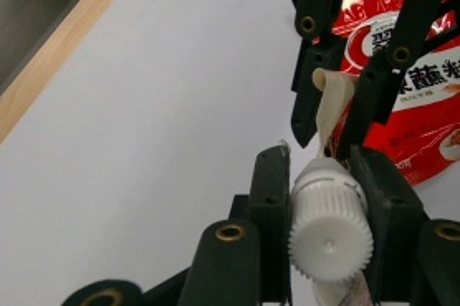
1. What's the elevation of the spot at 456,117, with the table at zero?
2.5cm.
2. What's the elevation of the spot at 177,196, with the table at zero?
0.0cm.
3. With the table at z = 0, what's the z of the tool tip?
15.8cm.
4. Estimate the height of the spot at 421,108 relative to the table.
1.6cm.
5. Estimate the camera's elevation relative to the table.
26.2cm.
